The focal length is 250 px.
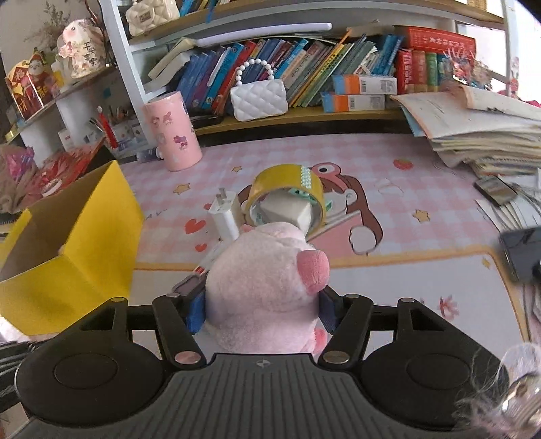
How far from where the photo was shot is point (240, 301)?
4.21 inches

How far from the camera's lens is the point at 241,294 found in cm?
10.7

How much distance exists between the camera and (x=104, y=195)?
0.285 metres

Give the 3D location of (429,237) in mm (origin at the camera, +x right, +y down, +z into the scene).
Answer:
(204, 16, 259)

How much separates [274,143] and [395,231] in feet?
1.102

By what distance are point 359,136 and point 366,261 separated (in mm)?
335

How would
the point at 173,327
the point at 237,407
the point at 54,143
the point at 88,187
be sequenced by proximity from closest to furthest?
the point at 237,407 → the point at 173,327 → the point at 88,187 → the point at 54,143

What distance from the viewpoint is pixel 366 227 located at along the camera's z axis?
0.294m

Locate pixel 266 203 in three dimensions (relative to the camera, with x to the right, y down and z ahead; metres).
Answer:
(0.006, -0.024, 0.285)

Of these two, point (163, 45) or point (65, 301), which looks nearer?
point (65, 301)

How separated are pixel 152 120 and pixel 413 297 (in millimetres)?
519

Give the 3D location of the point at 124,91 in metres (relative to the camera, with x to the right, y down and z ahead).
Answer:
(-0.538, -0.520, 0.783)

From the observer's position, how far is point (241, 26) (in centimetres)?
49.4

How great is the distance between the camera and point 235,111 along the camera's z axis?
532mm

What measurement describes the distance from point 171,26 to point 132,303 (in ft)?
1.825

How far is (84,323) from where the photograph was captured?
0.213ft

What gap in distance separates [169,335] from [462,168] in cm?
49.5

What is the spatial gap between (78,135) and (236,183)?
2.465 ft

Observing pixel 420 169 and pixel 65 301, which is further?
pixel 420 169

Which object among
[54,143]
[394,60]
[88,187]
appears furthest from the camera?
[54,143]

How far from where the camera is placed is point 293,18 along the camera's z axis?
472mm

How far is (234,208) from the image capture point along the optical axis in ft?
1.006

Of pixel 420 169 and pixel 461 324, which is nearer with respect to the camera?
pixel 461 324
